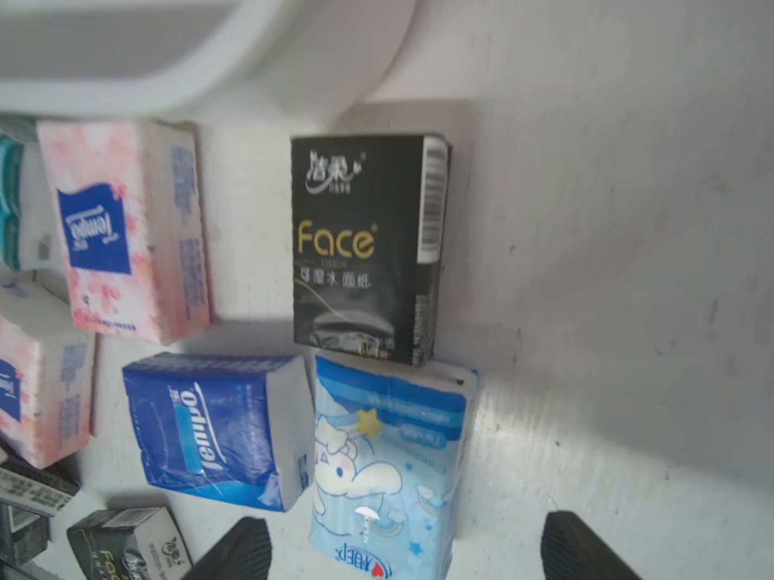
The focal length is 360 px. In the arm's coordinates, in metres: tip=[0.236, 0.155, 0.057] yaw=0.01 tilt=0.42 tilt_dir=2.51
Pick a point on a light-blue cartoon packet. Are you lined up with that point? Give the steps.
Light-blue cartoon packet: pixel (390, 475)
Going straight down, the gripper lands at: (416, 468)
Error right in the image ≈ -0.009 m
Error up in the image ≈ -0.005 m
Image right, in the arm's axes = (cos(yaw), sin(yaw)) = (cos(0.01), sin(0.01)) = (1.000, 0.010)
Image up, in the arm's axes = (-sin(yaw), cos(yaw)) = (-0.010, 1.000)
Move = error right × image right + error up × image up = -0.009 × (1.000, 0.010) + (-0.005) × (-0.010, 1.000) = (-0.009, -0.005) m
Target = tip + move = (0.236, 0.155) + (-0.009, -0.005) = (0.227, 0.150) m
Distance to move = √((-0.009)² + (-0.005)²) = 0.010 m
Lined up (within 0.02 m)? 0.010 < 0.02, so yes
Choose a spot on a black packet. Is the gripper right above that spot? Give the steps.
Black packet: pixel (365, 243)
Going straight down, the gripper lands at: (416, 468)
Error right in the image ≈ -0.018 m
Error up in the image ≈ 0.066 m
Image right, in the arm's axes = (cos(yaw), sin(yaw)) = (cos(0.01), sin(0.01)) = (1.000, 0.010)
Image up, in the arm's axes = (-sin(yaw), cos(yaw)) = (-0.010, 1.000)
Move = error right × image right + error up × image up = -0.018 × (1.000, 0.010) + 0.066 × (-0.010, 1.000) = (-0.019, 0.066) m
Target = tip + move = (0.236, 0.155) + (-0.019, 0.066) = (0.217, 0.221) m
Distance to move = √((-0.019)² + 0.066²) = 0.069 m
Lined up (within 0.02 m)? 0.069 ≥ 0.02, so no
